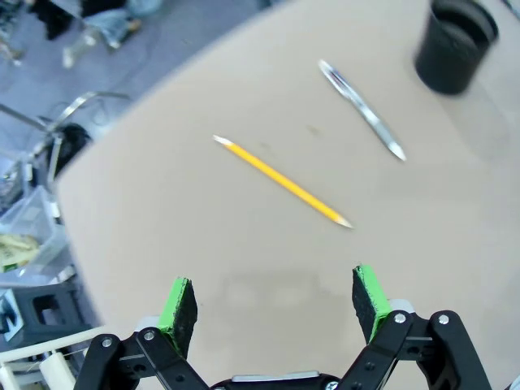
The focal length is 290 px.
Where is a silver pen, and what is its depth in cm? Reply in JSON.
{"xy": [362, 110], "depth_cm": 30.4}
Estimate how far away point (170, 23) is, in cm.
157.6
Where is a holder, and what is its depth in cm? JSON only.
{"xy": [455, 45], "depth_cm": 20.9}
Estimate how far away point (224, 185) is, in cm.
33.4
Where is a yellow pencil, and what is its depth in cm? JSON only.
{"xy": [283, 181], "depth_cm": 31.5}
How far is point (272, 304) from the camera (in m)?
0.300
